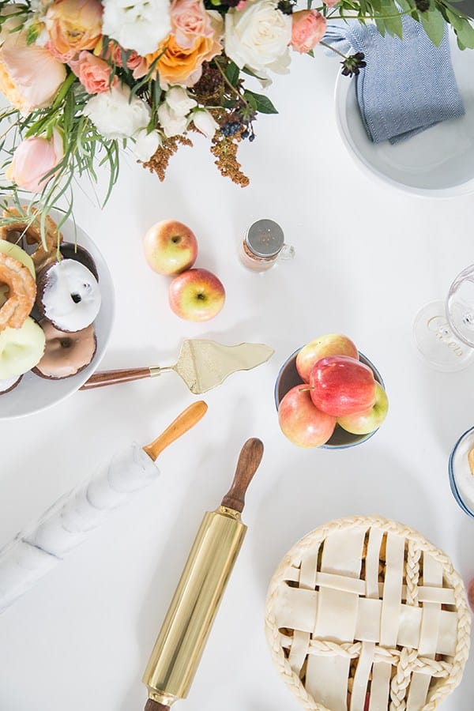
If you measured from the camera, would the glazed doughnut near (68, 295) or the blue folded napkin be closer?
The glazed doughnut

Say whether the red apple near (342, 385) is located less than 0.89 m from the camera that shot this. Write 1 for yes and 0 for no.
0

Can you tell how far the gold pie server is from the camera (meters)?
Approx. 1.23 m

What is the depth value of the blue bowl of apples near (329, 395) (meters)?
Approx. 1.16 m

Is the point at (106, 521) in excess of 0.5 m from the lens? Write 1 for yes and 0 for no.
1

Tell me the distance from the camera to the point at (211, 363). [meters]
Approx. 1.23 m

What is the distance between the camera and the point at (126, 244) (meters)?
Approx. 1.26 m

